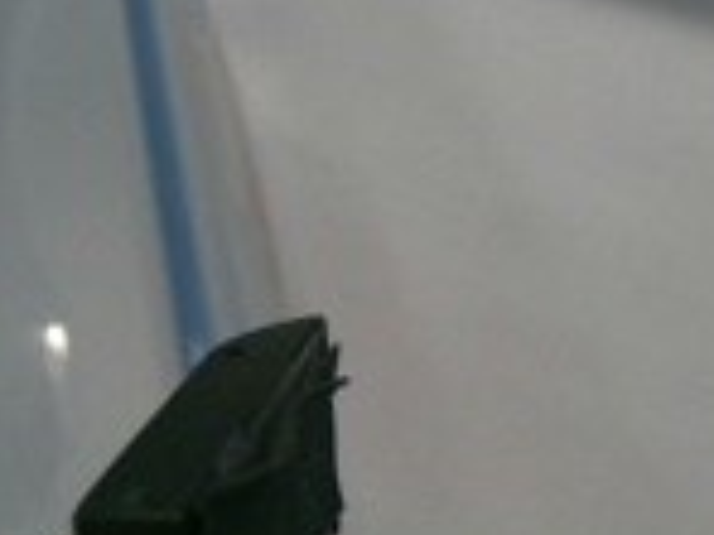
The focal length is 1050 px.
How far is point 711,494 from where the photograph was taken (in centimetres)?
17.5

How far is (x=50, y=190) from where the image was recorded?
0.160 meters

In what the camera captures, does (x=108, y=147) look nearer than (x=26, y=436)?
No

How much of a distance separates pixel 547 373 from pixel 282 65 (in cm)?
11.8

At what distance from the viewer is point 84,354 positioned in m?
0.140

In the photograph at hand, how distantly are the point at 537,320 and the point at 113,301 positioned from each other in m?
0.093

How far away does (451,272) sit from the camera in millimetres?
222

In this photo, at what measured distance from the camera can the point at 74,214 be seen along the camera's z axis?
6.12 inches

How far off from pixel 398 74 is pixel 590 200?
6.5 centimetres

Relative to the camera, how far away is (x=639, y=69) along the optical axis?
9.41 inches

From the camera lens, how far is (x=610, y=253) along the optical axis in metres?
0.212

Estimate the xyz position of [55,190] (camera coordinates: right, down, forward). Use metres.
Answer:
(-0.042, -0.011, 0.160)

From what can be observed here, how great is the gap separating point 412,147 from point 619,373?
3.12 inches

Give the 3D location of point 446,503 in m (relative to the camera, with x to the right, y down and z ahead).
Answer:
(0.017, 0.043, 0.191)

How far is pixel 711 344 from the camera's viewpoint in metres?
0.193

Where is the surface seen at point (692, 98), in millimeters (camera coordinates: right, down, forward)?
(75, -38, 229)

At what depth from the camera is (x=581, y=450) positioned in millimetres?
188

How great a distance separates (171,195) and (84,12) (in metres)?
0.048

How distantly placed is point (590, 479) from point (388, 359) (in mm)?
50
